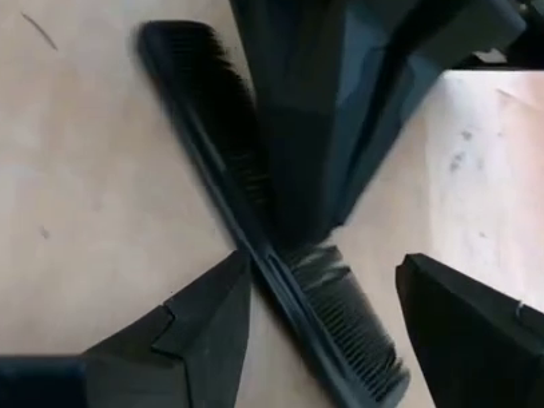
[request] Determine the left-right offset of the black comb at (x=239, y=163) from the fingertips. Give it in cm. No need to be exact. Write numbers in words.
[reply] two centimetres left
[request] Camera-to-black comb at (x=239, y=163) range, in cm? No need to be exact. Write numbers in words.
[reply] eleven centimetres
